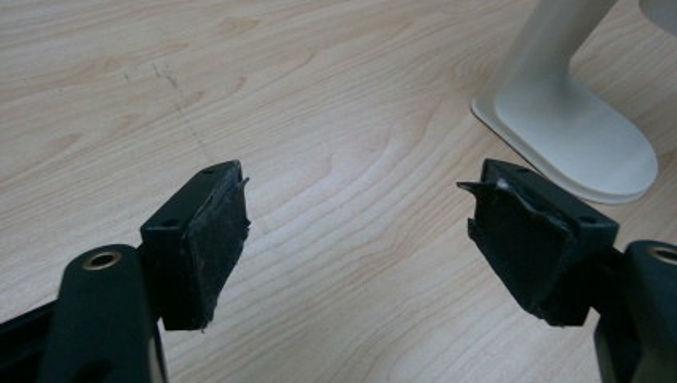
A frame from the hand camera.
Along the camera's viewing axis, pixel x=249, y=353 is 16.6 centimeters out.
Along the camera's viewing axis, pixel x=163, y=149 is 22.4 centimeters out.
Along the camera's viewing axis, pixel x=436, y=348 is 17.7 centimeters out.
Along the camera's viewing axis, pixel x=644, y=251 is 6.8 centimeters out.
Along the camera's viewing axis, pixel x=154, y=251 is 7.2 centimeters out.
Along the camera's viewing axis, pixel x=543, y=110 is 27.1 centimeters out.
The distance between the lens and pixel x=366, y=319 is 18.1 centimeters.
The segment joining pixel x=163, y=149 and pixel x=436, y=348 has a length of 20.2 centimeters.
